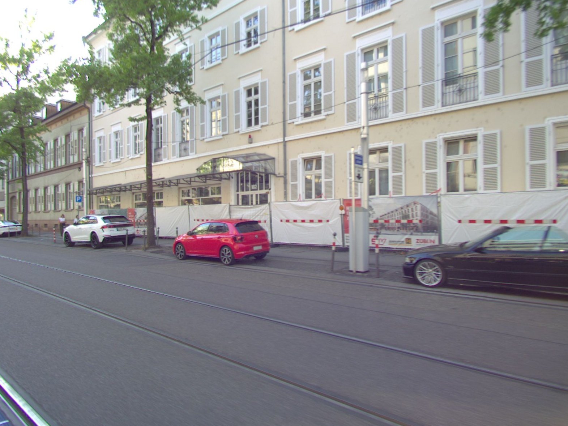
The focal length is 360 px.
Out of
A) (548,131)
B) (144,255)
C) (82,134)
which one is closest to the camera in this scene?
(548,131)

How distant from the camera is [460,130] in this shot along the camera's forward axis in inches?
490

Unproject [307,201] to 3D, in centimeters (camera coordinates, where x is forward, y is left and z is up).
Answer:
(1629, -103, 51)

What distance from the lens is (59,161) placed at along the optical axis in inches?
1313

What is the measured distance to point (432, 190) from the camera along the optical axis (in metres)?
12.9

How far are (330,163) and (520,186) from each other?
260 inches

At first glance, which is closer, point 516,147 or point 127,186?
point 516,147

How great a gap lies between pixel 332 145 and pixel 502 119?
5.98m

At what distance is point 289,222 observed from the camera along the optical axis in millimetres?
15583

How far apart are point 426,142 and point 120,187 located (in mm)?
19381

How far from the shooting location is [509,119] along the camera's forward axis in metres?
11.6

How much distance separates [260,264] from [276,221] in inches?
174

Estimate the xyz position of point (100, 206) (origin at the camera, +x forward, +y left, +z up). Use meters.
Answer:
(28.56, 15.07, 0.50)

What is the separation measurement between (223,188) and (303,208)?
19.7ft

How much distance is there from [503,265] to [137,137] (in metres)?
24.1

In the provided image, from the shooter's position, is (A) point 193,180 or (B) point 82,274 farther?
(A) point 193,180

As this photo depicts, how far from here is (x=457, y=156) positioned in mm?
12657

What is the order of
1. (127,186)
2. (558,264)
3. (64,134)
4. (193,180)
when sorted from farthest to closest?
(64,134) > (127,186) > (193,180) > (558,264)

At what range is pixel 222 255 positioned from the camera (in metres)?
11.6

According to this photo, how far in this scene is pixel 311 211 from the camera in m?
14.9

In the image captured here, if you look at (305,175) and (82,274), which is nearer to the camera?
(82,274)

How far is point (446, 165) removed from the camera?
506 inches

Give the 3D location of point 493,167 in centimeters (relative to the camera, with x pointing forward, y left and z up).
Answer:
(1184, -654, 137)
